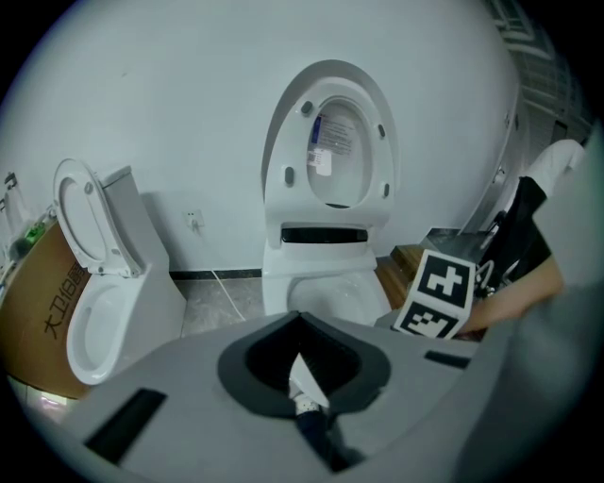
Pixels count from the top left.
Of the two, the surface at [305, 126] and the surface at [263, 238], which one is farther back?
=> the surface at [263, 238]
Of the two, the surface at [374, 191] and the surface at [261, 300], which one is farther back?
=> the surface at [261, 300]
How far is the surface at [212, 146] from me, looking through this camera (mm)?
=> 373 millimetres
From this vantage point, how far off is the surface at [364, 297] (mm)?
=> 465 millimetres
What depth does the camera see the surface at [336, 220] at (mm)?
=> 404 millimetres
